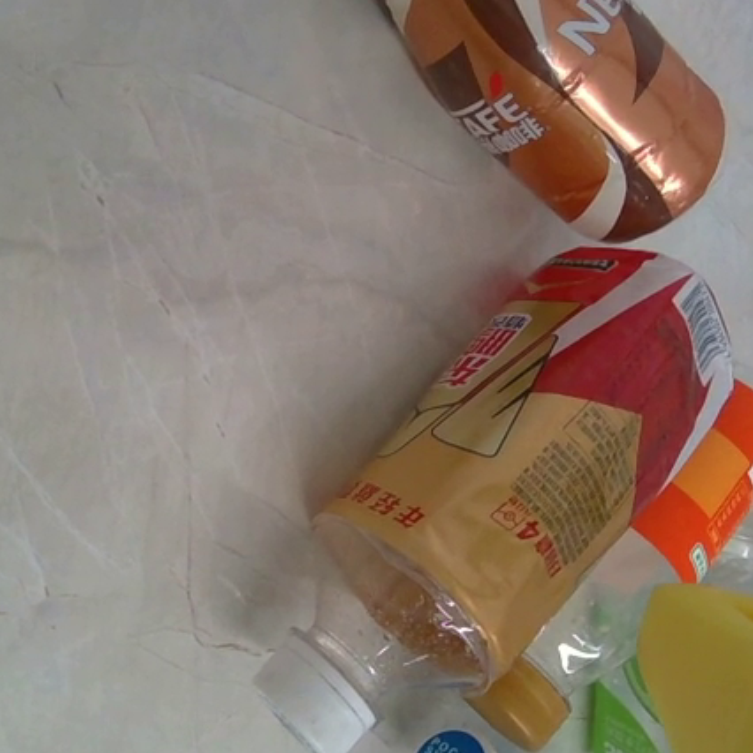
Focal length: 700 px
Prompt: To slide the brown bottle located at 545,57 away from the white cap located at 315,702, which way do I push it, right or left, from the camera's view?
[a] left
[b] right
Response: [b] right

Prompt: Suppose I flip the picture like a mirror. Where does the white cap located at 315,702 land relative to the tan-and-red labelled bottle located at 527,465: right or left?
[a] left
[b] right
Response: [b] right

Prompt: After rotating the image 180 degrees, would the white cap located at 315,702 be shown higher than the brown bottle located at 545,57?
[a] yes
[b] no
Response: [a] yes

Prompt: If the camera swivels sideways, in which direction, left or right, is the tan-and-red labelled bottle located at 527,465 lost before it is ever centred?
[a] left
[b] right
Response: [a] left

